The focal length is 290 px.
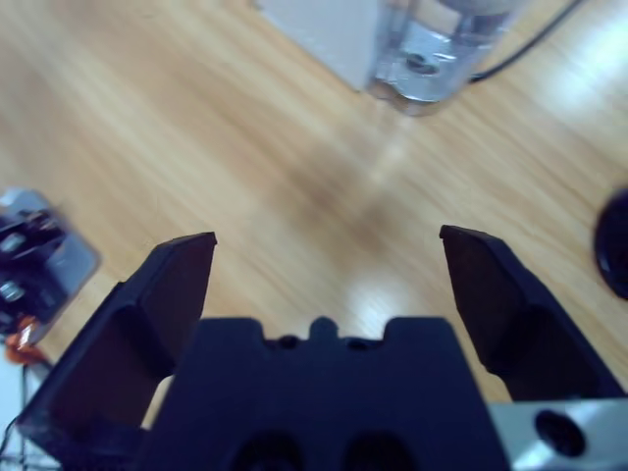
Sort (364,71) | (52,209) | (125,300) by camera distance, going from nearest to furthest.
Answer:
(125,300) < (364,71) < (52,209)

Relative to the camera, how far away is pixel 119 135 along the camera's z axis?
27.8 cm

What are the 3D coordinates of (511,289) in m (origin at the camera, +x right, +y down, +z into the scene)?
(0.049, 0.011, 0.076)

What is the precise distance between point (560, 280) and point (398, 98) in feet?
0.68

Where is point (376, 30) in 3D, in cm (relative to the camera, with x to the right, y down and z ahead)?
(3.5, -14.3, 18.9)

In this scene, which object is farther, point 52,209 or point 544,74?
point 52,209

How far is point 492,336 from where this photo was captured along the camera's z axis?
8.3 centimetres

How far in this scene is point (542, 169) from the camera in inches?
9.85

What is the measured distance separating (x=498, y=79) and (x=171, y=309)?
1.019 ft

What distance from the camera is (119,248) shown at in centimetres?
27.4

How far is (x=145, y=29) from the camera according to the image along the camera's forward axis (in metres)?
0.28

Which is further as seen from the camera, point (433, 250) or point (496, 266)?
point (433, 250)

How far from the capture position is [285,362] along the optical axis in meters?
0.05

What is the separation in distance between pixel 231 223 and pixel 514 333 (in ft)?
0.78

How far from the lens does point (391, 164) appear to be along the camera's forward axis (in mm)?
259

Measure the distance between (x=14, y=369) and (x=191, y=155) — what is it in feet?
0.92

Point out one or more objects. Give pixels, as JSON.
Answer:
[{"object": "clear water tank", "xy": [432, 50]}]

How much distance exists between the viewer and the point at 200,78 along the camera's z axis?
27.4 centimetres
